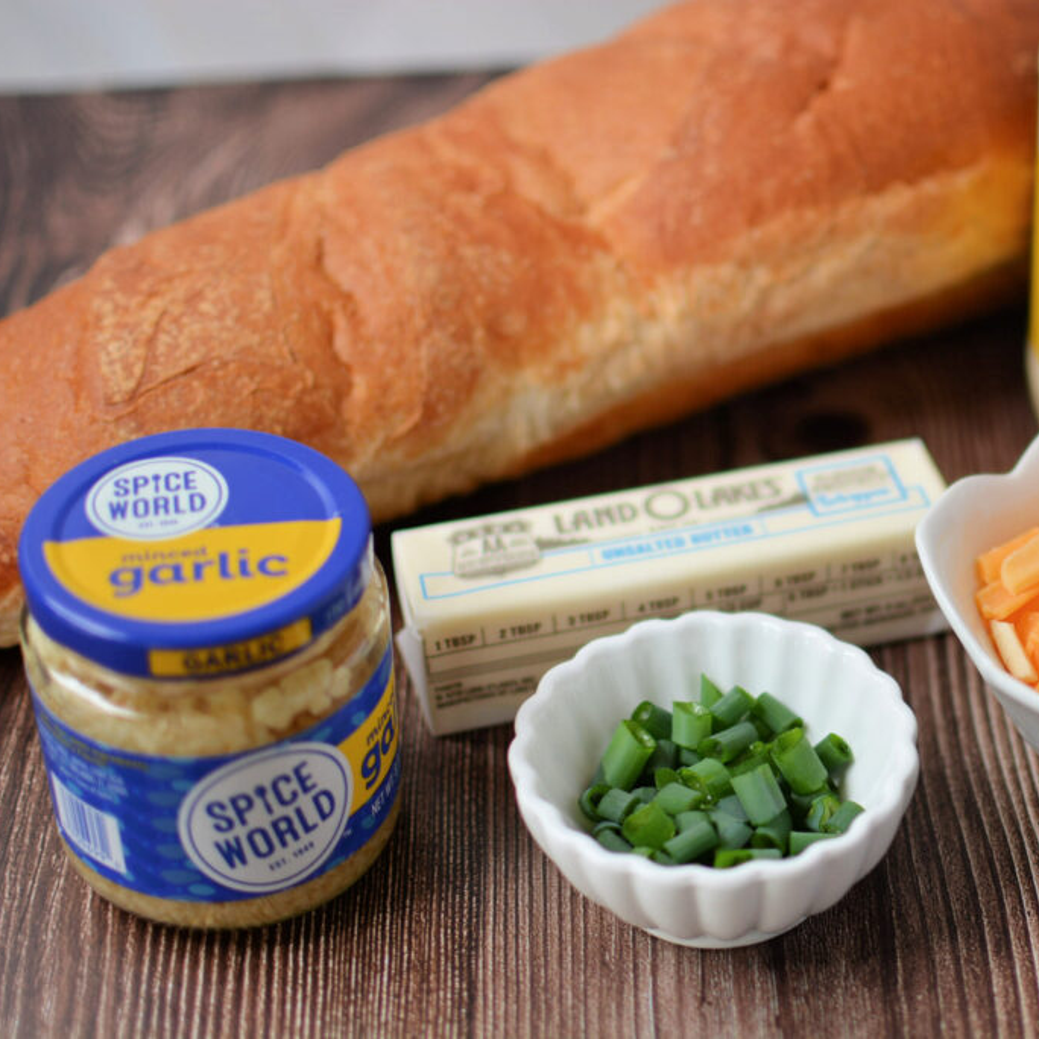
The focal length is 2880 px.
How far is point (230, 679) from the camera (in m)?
0.541
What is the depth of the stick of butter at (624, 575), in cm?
62.4
